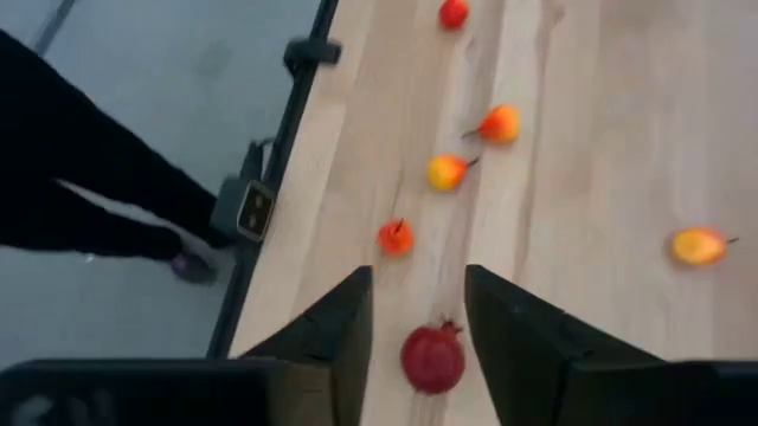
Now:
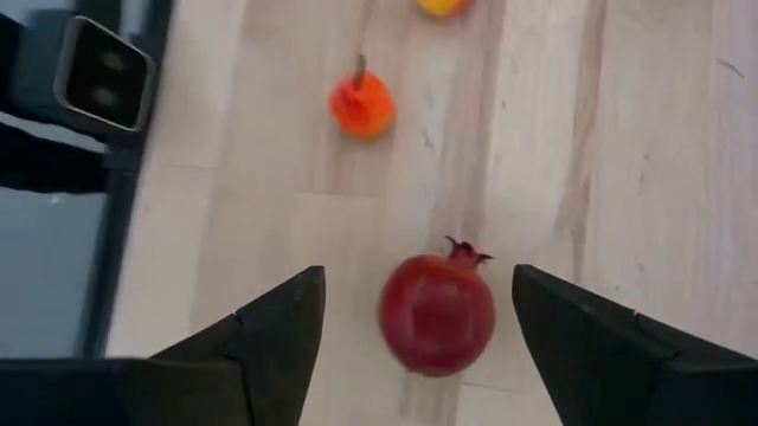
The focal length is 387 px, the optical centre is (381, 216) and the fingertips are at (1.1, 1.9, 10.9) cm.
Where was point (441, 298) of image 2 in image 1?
[436, 351]
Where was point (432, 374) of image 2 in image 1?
[430, 393]
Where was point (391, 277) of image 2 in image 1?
[408, 339]
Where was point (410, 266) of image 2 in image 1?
[419, 333]
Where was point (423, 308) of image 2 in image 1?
[426, 356]
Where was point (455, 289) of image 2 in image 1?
[443, 346]
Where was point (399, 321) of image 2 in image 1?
[413, 363]
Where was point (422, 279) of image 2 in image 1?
[425, 340]
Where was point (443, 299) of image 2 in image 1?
[437, 352]
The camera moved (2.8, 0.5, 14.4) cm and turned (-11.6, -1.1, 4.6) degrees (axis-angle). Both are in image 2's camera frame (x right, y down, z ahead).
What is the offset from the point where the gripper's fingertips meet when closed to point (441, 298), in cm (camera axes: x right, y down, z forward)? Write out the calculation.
In image 1: (436, 351)
Lens distortion: small, but there's too little parallax to triangulate reliably
Estimated depth ≈ 15.2 cm
Right of the camera = (x - centre x) × depth / focal length = (441 - 381) × 15.2 / 387 = 2.4 cm
Down from the camera = (y - centre y) × depth / focal length = (298 - 216) × 15.2 / 387 = 3.2 cm
From the fingertips = (right, down, depth) - fingertips = (2.4, 3.2, 15.2) - (1.1, 1.9, 10.9) = (1.3, 1.3, 4.3) cm
Between the fingers? no
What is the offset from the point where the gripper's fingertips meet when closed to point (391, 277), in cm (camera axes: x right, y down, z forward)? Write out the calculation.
In image 1: (408, 339)
Lens distortion: small
With the camera's turn undone = (408, 339) rotated by (11.6, 1.1, -4.6) degrees = (421, 254)
Disparity in x = 421 - 391 = 30 px
Pixels from centre = 421 - 381 = 40 px
Depth = (focal length × move right - pixels from centre × move ahead) / disparity = (387 × 2.8 - 40 × 14.4) / 30 = (1083.6 - 576) / 30 = 507.6 / 30 = 16.9 cm
Right of the camera = (x - centre x) × depth / focal length = (391 - 381) × 16.9 / 387 = 0.4 cm
Down from the camera = (y - centre y) × depth / focal length = (277 - 216) × 16.9 / 387 = 2.7 cm
From the fingertips = (right, down, depth) - fingertips = (0.4, 2.7, 16.9) - (1.1, 1.9, 10.9) = (-0.7, 0.8, 6.0) cm
Between the fingers? no
